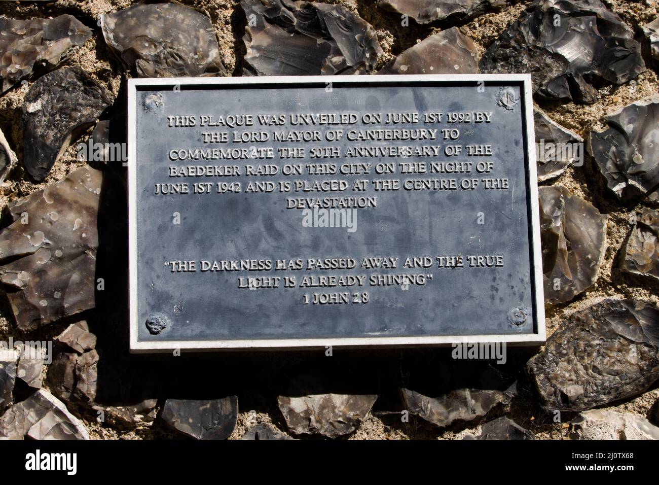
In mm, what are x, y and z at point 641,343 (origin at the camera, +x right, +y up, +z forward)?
(1526, -495, 3268)

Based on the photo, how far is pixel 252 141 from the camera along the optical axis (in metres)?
3.09

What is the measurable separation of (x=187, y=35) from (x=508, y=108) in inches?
63.5

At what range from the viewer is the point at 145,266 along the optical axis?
301 centimetres

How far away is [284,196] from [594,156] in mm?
1586

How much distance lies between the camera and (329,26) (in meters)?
3.33

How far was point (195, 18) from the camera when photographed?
3.36 metres

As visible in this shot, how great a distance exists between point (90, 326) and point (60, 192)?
665mm

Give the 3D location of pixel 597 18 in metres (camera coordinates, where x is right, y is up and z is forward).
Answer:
(1.38, 1.16, 3.44)

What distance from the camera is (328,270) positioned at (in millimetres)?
3047

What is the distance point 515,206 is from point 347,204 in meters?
0.78

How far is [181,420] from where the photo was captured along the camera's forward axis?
10.2 ft

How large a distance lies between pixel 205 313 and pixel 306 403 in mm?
651

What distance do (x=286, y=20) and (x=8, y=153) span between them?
60.2 inches

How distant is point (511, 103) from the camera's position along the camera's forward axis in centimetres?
316

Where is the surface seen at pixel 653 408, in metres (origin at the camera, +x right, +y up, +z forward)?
(1.60, -0.82, 3.30)

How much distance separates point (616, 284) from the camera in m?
3.37

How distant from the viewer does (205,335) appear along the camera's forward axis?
3004mm
